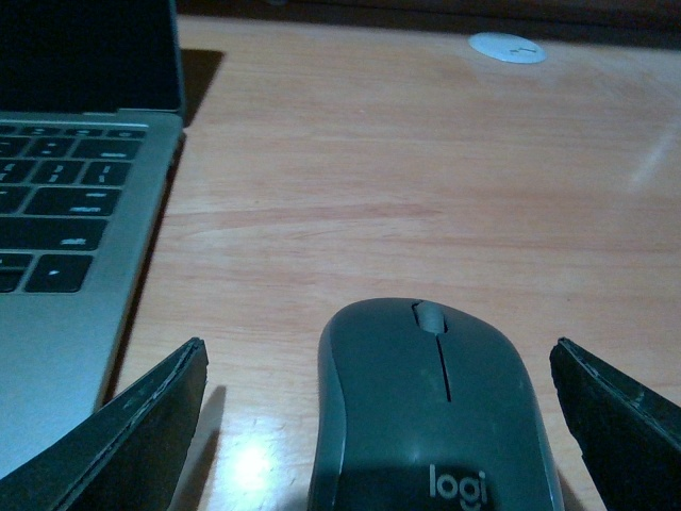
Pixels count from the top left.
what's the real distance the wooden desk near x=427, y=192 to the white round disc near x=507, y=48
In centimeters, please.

I get 24.6 cm.

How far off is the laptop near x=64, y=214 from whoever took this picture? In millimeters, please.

157 mm from the camera.

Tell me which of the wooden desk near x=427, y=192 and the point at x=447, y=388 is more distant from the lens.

I'd go with the wooden desk near x=427, y=192.

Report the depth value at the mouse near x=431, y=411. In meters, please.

Somewhere near 0.091 m.

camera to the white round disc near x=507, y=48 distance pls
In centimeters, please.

Looks like 37.2 cm.

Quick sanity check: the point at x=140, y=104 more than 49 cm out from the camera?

No

